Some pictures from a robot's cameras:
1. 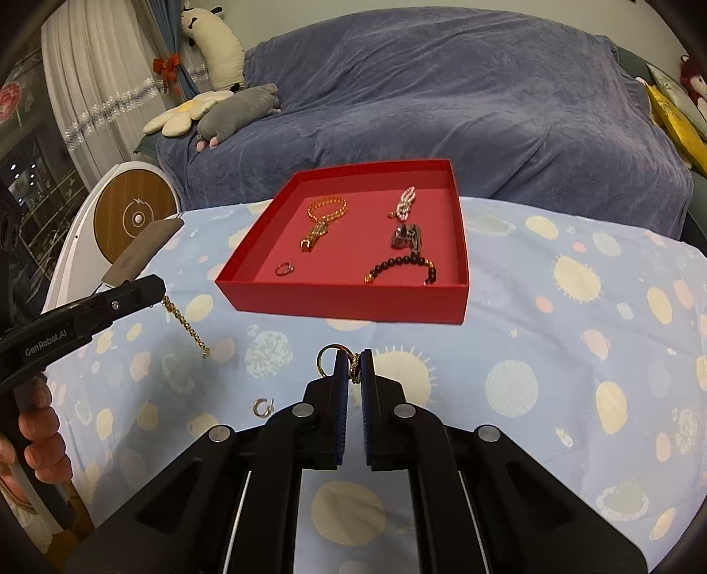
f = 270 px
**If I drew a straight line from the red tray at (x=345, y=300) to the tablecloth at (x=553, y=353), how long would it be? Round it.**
19 centimeters

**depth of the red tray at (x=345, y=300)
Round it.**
I'd estimate 23 centimeters.

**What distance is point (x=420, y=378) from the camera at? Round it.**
20 centimeters from the camera.

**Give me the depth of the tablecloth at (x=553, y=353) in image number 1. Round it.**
Around 18 centimeters.

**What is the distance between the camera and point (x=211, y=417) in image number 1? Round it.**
Depth: 20 centimeters.

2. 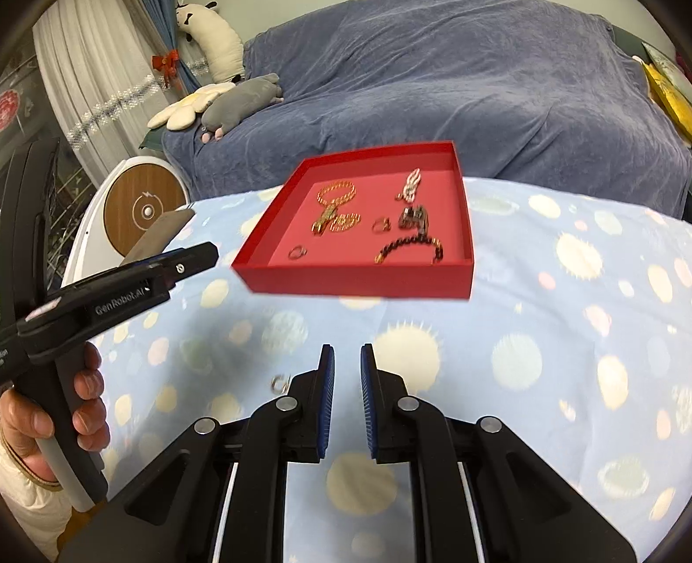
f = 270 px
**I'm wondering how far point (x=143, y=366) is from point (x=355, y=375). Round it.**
~29 centimeters

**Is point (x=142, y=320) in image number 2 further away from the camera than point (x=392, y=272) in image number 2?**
Yes

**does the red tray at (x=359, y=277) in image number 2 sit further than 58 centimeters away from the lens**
No

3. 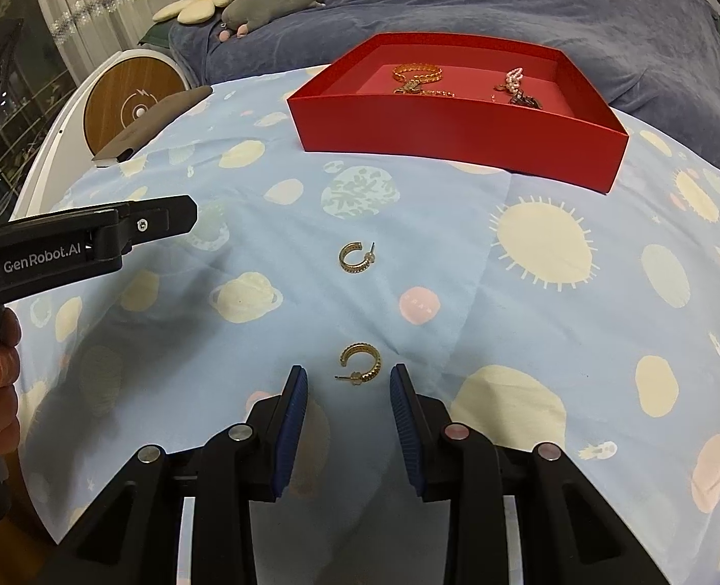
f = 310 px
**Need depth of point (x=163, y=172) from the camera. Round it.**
About 27 centimeters from the camera.

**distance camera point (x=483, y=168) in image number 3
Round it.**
Somewhere near 19 centimeters.

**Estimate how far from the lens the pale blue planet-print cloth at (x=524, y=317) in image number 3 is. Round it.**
Around 13 centimeters.

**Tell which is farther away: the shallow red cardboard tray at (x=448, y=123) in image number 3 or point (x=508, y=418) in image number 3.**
The shallow red cardboard tray at (x=448, y=123) in image number 3, I'd say.

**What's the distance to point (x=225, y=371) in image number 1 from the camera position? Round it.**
The camera is 24 centimeters from point (x=225, y=371) in image number 1.

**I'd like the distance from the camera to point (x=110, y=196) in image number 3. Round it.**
I'd say 28 centimeters.

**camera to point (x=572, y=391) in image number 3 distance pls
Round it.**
Estimated at 11 centimeters.

